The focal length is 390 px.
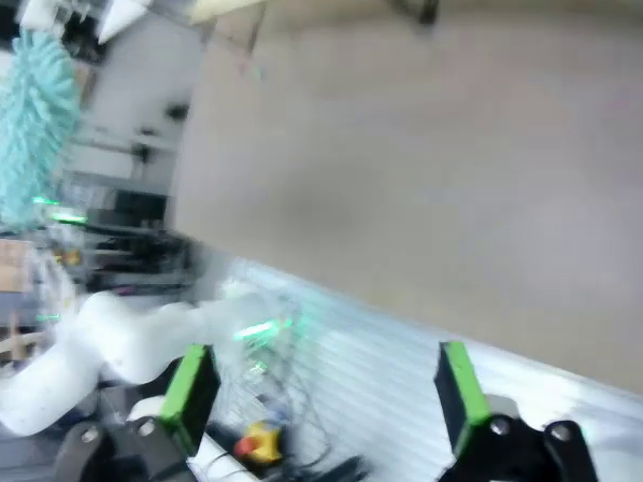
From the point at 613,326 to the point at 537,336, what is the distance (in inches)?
3.74

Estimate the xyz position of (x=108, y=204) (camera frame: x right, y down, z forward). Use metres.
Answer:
(-1.307, -0.225, 2.127)

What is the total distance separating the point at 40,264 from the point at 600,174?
9.270ft

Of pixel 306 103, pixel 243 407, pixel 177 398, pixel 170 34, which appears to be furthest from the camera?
pixel 170 34

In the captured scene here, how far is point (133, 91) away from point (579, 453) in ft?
12.637

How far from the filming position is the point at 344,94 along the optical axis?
0.593m

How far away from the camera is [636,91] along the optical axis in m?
0.326

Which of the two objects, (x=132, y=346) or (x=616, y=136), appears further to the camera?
(x=132, y=346)

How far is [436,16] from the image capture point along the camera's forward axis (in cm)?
49.8

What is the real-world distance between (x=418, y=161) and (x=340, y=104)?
175 mm

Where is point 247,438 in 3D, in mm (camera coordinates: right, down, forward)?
(-172, 460, 815)

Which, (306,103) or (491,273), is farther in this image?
(306,103)

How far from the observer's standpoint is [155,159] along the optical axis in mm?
2728

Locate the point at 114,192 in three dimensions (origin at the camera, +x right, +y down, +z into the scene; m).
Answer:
(-1.262, -0.302, 2.127)

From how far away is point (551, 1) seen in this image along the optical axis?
39.0cm

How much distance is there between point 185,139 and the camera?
884 millimetres

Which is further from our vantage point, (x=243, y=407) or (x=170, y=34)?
(x=170, y=34)

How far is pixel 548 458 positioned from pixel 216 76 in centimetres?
91.9

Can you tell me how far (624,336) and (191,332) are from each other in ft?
2.334

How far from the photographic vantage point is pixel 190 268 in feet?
7.778

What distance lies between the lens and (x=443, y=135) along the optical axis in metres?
0.487

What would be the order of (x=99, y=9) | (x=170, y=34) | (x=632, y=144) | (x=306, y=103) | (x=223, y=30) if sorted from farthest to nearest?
(x=99, y=9) → (x=170, y=34) → (x=223, y=30) → (x=306, y=103) → (x=632, y=144)

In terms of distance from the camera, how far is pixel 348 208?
1.891 ft
